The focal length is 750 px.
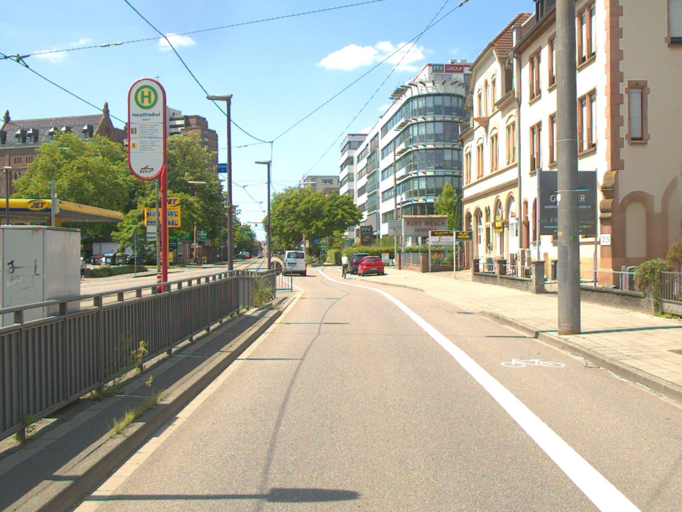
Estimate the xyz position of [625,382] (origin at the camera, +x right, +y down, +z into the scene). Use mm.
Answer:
(3446, 1456, 9001)

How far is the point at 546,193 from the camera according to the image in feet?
88.7

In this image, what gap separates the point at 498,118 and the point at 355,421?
38.6 metres

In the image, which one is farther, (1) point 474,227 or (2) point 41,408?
(1) point 474,227

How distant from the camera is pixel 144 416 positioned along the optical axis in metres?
6.56

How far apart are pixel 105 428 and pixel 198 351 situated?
4606mm

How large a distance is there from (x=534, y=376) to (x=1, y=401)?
249 inches

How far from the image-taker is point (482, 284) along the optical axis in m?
32.5

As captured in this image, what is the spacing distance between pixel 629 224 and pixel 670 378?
19.8 meters

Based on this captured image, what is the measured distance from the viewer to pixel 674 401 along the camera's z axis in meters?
7.84

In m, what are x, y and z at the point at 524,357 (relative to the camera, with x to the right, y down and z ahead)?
(2.73, 1.44, 11.13)

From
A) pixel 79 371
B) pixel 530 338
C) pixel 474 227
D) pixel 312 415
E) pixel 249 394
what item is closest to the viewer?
pixel 79 371

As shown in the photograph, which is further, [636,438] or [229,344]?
[229,344]

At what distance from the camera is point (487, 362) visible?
34.7ft

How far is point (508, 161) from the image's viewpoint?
41676 mm

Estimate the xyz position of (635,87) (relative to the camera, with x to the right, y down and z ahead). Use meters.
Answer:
(10.67, -5.82, 26.93)

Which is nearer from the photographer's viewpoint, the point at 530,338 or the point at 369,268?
the point at 530,338

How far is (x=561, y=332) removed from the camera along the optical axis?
44.5ft

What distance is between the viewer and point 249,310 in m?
18.2

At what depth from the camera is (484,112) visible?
155 feet

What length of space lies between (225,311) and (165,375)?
20.0 feet

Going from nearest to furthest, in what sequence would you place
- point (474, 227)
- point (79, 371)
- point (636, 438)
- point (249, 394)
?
point (636, 438) → point (79, 371) → point (249, 394) → point (474, 227)

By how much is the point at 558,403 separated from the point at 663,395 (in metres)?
1.42
